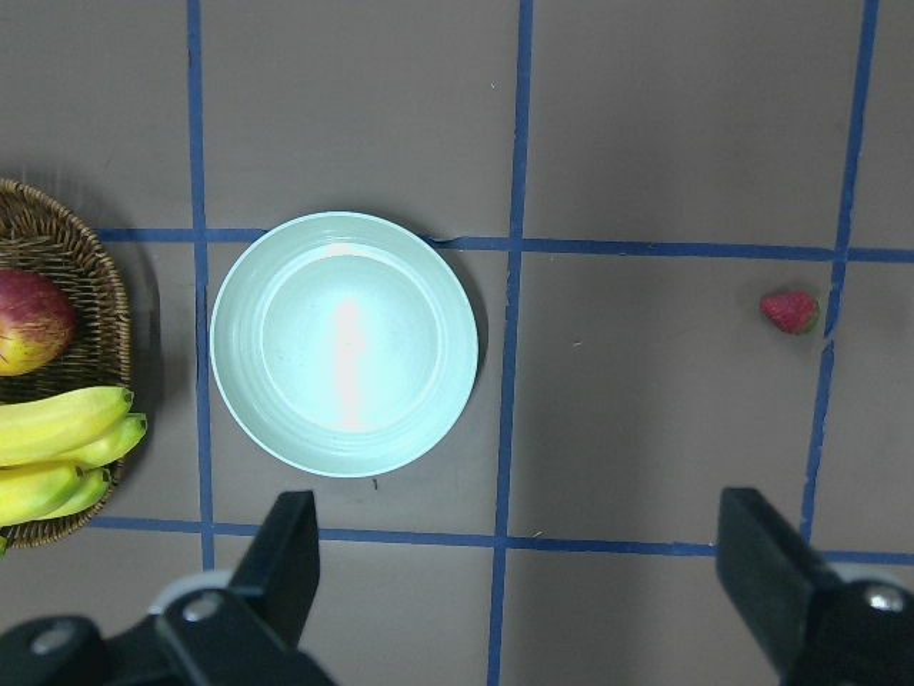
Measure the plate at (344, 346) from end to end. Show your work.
Actual size ≈ 20.0 cm
Endpoints: (247, 249), (439, 441)
Size in pixels = sqrt((439 - 247)^2 + (441 - 249)^2) = 272 px
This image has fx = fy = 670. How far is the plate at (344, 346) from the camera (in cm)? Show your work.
Distance = focal length * actual size / size in pixels = 670 * 20.0 / 272 = 49.3 cm
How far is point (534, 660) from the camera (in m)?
0.554
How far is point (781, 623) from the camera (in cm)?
11.4
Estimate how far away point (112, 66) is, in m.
0.488
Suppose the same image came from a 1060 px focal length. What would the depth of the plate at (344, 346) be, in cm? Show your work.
Distance = focal length * actual size / size in pixels = 1060 * 20.0 / 272 = 77.9 cm
